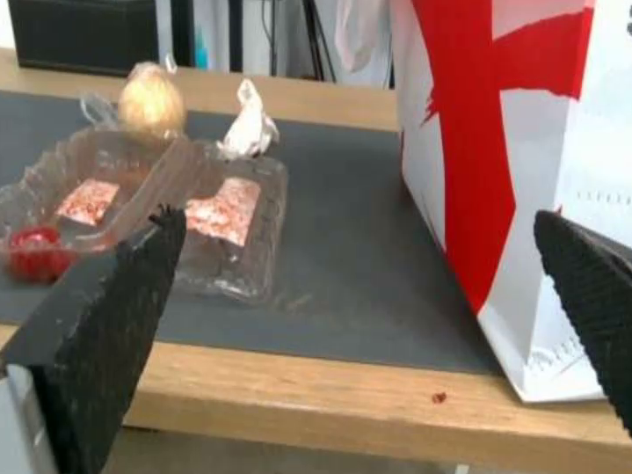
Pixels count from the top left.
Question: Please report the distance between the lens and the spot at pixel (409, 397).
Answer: roughly 27.3 cm

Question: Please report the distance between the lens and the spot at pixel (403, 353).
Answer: roughly 29.5 cm

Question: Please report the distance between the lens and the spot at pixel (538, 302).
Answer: roughly 24.3 cm

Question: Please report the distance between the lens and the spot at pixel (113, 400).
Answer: roughly 8.9 cm

